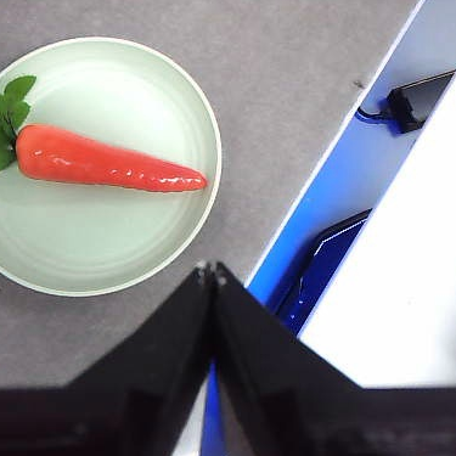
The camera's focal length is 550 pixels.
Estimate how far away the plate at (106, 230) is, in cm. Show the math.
True size ≈ 19.6 cm
Edge pixels: (18, 283), (157, 52)
Apparent size = sqrt((157 - 18)^2 + (283 - 52)^2) = 270 px
Depth = focal length * true size / apparent size = 550 * 19.6 / 270 = 39.9 cm
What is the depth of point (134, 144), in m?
0.424
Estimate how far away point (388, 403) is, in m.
0.054
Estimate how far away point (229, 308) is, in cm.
10.4
